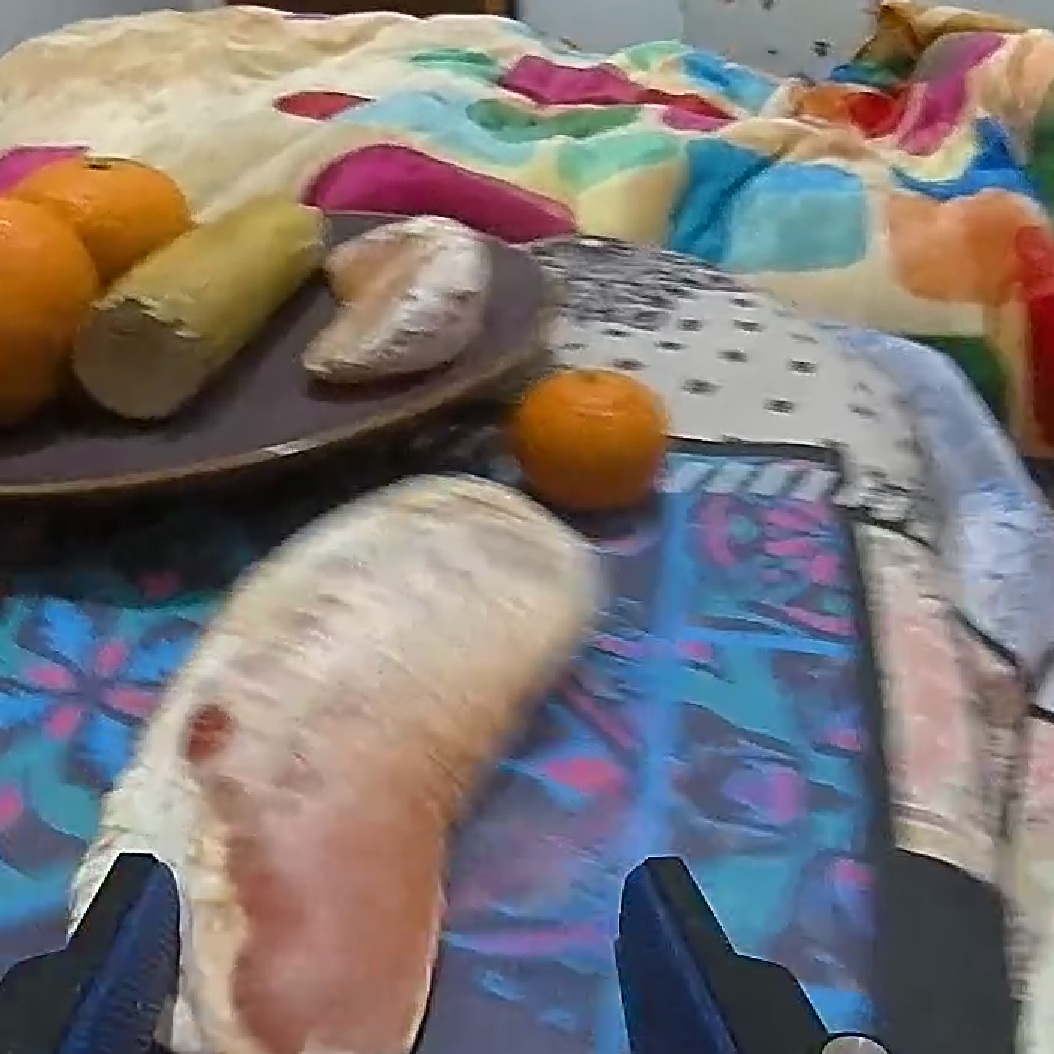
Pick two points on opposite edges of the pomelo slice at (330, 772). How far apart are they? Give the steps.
True span ~ 4.7 cm
Edges: (161, 699), (456, 826)
Span in the image = sqrt((456 - 161)**2 + (826 - 699)**2) = 321 px
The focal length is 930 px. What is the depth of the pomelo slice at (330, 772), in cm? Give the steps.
Depth = focal length * true span / span in the image = 930 * 4.7 / 321 = 13.6 cm
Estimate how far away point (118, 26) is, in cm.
71.6
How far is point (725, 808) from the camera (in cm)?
13.7
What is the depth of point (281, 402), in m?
0.23
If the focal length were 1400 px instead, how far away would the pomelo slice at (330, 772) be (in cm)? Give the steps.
Depth = focal length * true span / span in the image = 1400 * 4.7 / 321 = 20.5 cm
